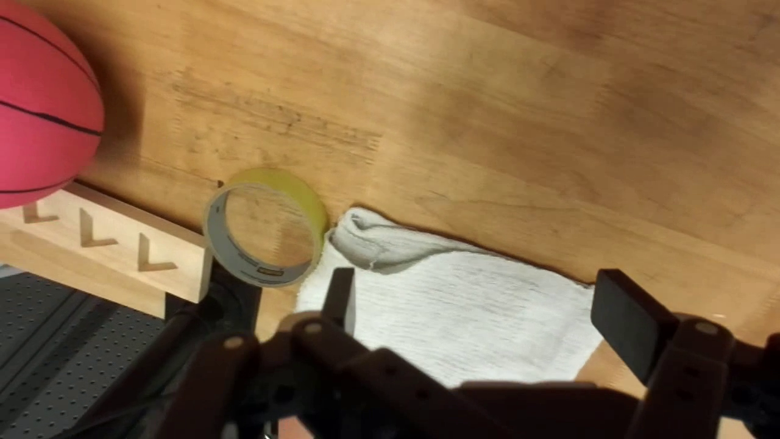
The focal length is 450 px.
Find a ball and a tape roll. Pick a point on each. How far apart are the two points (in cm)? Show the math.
Ball: at (50, 89), depth ~ 22.6 cm
Tape roll: at (253, 270), depth ~ 32.2 cm
Difference in the image plane ~ 12.5 cm
Depth difference = 32.2 - 22.6 = 9.6 cm
Distance = sqrt(difference in the image plane**2 + depth difference**2) = sqrt(12.5**2 + 9.6**2) = 15.8 cm
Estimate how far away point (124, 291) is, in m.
0.351
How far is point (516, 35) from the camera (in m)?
0.233
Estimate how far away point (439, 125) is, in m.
0.262
